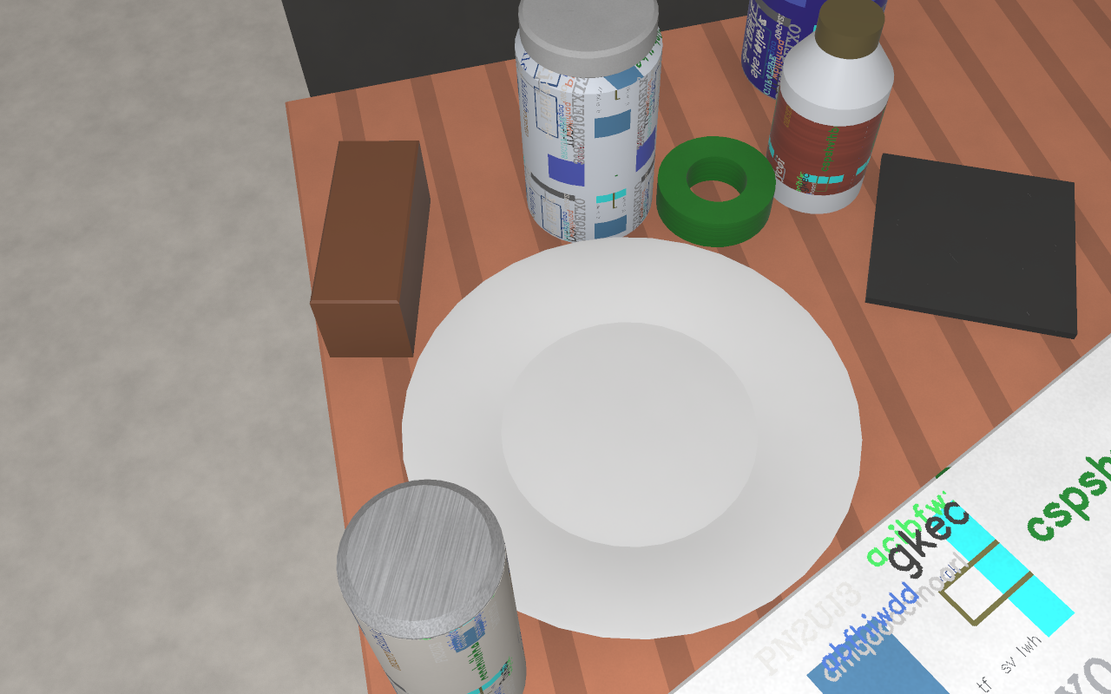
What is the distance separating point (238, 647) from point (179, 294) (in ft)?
1.818

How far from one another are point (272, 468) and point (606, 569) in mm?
1031

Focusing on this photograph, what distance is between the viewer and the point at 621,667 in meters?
0.444

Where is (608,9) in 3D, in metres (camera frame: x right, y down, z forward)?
(0.023, -0.149, 0.472)

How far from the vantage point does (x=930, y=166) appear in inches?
23.03

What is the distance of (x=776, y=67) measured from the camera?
0.599 m

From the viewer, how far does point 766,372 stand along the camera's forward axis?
511 millimetres

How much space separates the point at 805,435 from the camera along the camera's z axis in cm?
48.9

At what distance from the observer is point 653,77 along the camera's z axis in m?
0.486

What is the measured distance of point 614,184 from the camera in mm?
524

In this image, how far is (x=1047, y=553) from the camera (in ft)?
0.719

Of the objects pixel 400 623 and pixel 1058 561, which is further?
pixel 400 623

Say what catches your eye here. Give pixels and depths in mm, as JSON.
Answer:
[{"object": "jar", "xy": [588, 113], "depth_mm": 482}, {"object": "tile", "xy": [975, 245], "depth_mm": 554}]

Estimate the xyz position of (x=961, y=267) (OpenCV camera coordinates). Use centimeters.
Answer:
(20.7, -4.1, 54.6)

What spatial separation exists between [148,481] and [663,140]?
1.037 metres

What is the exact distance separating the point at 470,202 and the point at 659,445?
0.181m

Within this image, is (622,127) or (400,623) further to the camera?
(622,127)

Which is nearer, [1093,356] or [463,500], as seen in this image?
[1093,356]
